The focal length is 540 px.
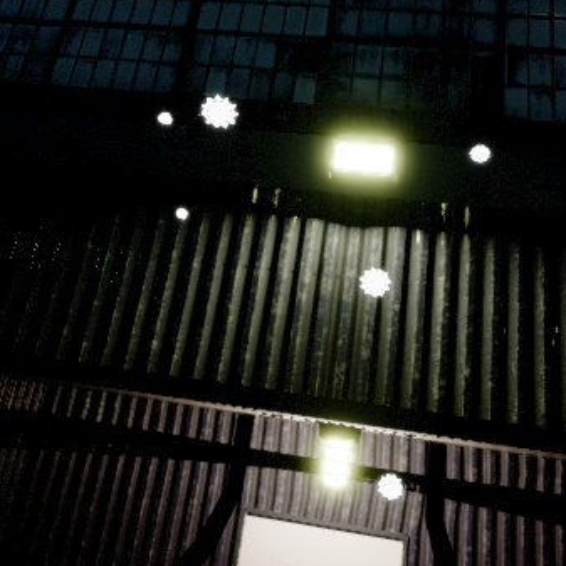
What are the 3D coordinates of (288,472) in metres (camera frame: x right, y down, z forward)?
(0.05, 1.84, 5.40)

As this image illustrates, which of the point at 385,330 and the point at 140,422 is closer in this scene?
the point at 385,330

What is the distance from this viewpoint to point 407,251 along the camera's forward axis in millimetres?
3800

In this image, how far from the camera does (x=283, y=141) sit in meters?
4.13

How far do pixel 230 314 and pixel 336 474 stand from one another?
1402 millimetres

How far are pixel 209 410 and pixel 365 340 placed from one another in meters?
2.54

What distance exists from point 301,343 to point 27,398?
3364 millimetres

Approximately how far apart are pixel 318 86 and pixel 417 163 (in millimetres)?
1126

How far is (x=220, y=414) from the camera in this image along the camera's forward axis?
5617mm

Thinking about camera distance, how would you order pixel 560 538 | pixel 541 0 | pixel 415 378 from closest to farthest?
pixel 415 378, pixel 541 0, pixel 560 538

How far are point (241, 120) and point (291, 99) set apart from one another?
50 centimetres

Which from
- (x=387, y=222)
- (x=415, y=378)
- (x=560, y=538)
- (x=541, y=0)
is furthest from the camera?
(x=560, y=538)

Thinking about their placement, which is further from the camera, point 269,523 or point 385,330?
point 269,523

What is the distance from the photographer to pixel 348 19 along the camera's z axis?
4555mm

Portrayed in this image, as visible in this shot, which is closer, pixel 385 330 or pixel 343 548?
pixel 385 330

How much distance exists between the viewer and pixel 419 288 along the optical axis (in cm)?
372

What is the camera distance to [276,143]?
4.13 metres

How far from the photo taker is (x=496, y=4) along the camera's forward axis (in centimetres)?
445

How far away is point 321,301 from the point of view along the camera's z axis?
3.77 m

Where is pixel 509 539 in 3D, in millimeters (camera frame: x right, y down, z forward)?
(2077, 2333, 5054)

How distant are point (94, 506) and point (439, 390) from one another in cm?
379

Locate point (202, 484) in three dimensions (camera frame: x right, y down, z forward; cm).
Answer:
(-79, 196, 546)

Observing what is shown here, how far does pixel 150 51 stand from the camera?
4.67m
